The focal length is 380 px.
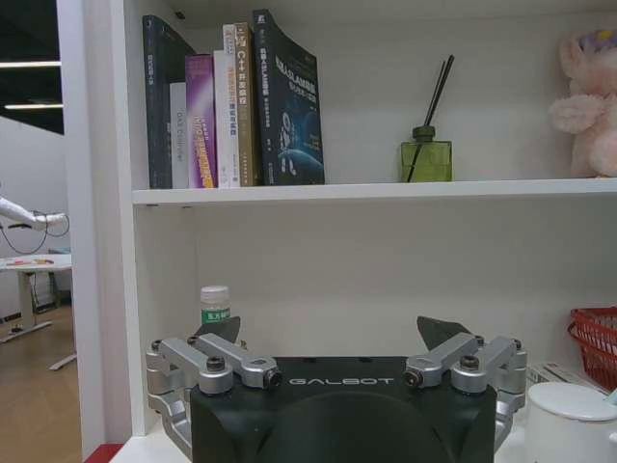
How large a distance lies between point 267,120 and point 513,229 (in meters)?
0.504

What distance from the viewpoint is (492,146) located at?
71.2cm

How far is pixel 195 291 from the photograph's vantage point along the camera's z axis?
0.739m

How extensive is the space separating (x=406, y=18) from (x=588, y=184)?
440 mm

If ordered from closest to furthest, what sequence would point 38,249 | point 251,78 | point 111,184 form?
point 251,78
point 111,184
point 38,249

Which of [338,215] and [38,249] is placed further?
[38,249]

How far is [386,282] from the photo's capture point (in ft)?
2.410

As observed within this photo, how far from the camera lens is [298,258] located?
0.740 metres

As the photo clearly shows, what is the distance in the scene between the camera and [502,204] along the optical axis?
71.5 centimetres

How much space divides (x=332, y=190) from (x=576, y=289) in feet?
1.903

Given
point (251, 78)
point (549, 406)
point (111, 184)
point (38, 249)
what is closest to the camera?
point (549, 406)

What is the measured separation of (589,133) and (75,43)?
0.949 meters

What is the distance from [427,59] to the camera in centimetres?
70.5

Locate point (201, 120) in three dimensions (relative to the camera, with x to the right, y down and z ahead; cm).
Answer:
(-16.2, -17.5, 56.2)

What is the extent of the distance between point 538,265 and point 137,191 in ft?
2.329

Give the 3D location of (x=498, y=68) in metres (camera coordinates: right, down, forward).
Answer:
(0.352, -0.315, 0.700)

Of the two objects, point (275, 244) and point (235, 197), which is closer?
point (235, 197)

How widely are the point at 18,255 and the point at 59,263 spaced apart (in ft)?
4.878

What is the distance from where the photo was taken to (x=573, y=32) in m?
0.687

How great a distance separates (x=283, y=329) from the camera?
749 mm

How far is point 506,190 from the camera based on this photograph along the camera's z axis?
1.589ft

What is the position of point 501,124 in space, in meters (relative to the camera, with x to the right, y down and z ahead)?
(0.361, -0.213, 0.708)

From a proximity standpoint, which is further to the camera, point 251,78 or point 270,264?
point 270,264
